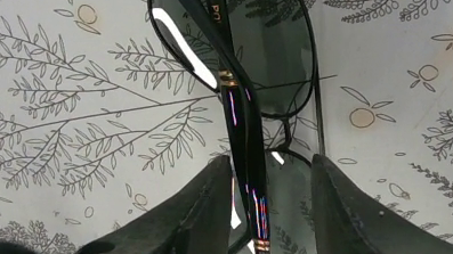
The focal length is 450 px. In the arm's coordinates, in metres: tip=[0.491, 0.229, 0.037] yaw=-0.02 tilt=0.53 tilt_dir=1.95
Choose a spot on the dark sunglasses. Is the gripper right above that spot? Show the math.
Dark sunglasses: pixel (269, 49)
Going straight down, the gripper lands at: (268, 168)
Gap right in the picture ≈ -0.005 m
Gap up in the picture ≈ 0.036 m
Picture right, in the arm's axes = (cos(yaw), sin(yaw)) = (cos(-0.02), sin(-0.02)) = (1.000, -0.020)
Picture up, in the arm's axes = (-sin(yaw), cos(yaw)) = (0.020, 1.000)
Move = gap right × picture right + gap up × picture up = -0.005 × (1.000, -0.020) + 0.036 × (0.020, 1.000) = (-0.004, 0.036) m
Target = tip + move = (0.491, 0.229) + (-0.004, 0.036) = (0.487, 0.265) m
Distance to move = √((-0.004)² + 0.036²) = 0.036 m
Lined up (within 0.02 m)? 0.036 ≥ 0.02, so no
